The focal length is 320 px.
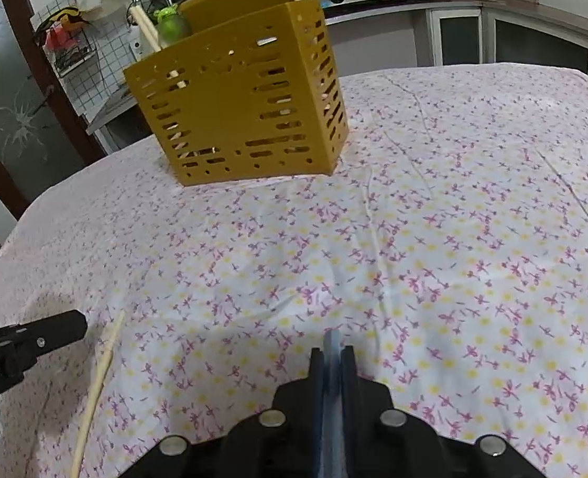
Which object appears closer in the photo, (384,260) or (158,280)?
(384,260)

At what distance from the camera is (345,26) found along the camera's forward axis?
0.918m

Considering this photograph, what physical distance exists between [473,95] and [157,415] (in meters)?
0.373

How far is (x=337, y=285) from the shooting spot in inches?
6.51

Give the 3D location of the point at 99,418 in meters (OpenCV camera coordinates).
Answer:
(-0.122, 0.103, 0.148)

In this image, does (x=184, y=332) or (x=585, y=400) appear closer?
(x=585, y=400)

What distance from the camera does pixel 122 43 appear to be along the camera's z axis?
106.7 cm

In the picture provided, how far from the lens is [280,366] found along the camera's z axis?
0.469ft

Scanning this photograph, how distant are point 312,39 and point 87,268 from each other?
0.266 meters

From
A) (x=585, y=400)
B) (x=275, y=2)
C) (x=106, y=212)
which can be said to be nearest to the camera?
(x=585, y=400)

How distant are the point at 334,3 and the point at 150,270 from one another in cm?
104.6

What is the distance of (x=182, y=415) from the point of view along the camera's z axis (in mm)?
139

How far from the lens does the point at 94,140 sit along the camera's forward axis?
4.195ft

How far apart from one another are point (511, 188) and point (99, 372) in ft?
0.969

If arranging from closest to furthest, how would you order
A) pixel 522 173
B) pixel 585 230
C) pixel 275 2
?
pixel 585 230 < pixel 522 173 < pixel 275 2

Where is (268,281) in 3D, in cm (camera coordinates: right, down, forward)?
(-1.5, 2.4, 18.2)

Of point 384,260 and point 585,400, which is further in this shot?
point 384,260

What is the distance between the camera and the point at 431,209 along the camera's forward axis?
18.2 cm

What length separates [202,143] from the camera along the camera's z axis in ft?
0.830

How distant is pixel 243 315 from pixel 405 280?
8.7 cm

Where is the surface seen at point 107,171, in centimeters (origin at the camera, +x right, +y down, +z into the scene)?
(-27.7, -10.5, 41.6)

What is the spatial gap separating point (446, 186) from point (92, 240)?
0.324 meters

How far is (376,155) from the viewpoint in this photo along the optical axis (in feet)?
0.772
